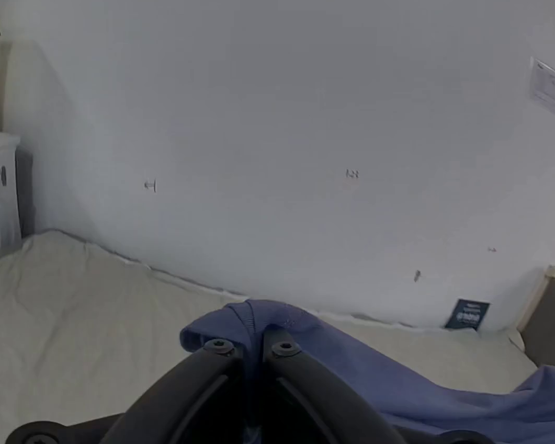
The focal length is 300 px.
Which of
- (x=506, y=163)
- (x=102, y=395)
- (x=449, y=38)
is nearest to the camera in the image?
(x=102, y=395)

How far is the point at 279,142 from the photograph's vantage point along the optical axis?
34.68 inches

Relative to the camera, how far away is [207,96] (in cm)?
85.0

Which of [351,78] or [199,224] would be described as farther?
[199,224]

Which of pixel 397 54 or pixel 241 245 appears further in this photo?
pixel 241 245

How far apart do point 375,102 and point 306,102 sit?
0.681 ft

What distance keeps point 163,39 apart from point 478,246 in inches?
51.25

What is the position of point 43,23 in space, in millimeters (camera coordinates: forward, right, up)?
(777, -964, 801)

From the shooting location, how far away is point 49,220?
1.076m

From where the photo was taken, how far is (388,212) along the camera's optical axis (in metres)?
0.922

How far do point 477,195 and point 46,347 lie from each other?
1.321 metres

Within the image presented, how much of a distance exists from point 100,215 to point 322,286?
88.5 cm

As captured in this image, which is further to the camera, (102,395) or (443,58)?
(443,58)

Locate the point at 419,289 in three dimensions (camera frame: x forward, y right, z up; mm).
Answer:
(1004, 519, -255)

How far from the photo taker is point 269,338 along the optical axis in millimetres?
100

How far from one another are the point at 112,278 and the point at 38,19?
1.131 metres

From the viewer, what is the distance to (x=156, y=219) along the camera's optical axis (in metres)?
1.008

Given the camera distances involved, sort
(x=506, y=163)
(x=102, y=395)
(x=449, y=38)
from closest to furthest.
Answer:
1. (x=102, y=395)
2. (x=449, y=38)
3. (x=506, y=163)

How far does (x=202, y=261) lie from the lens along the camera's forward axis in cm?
104.0

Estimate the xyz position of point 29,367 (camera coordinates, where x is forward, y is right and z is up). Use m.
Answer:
(0.450, -0.532, -0.338)

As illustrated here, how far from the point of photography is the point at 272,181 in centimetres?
92.2

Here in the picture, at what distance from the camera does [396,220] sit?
929 millimetres

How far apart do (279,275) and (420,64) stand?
83.3cm
